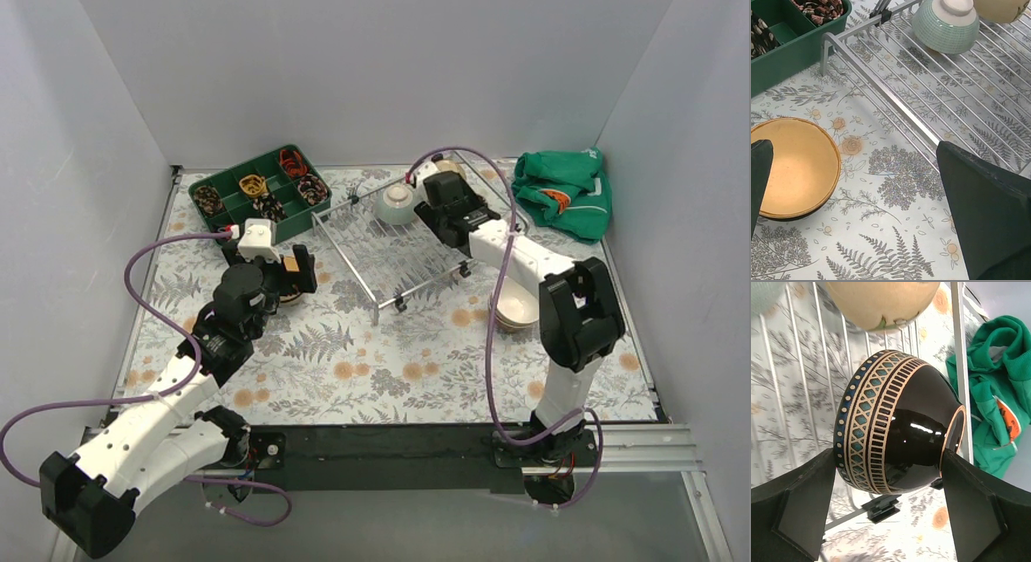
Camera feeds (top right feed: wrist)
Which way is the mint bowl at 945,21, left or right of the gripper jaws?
right
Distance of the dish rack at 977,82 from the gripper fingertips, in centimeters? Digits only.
40.1
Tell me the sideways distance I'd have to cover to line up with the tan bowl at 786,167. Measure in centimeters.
left by 7.3
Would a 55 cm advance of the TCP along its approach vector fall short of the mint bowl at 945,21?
no
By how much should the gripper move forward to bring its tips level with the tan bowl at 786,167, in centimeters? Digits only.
6.5
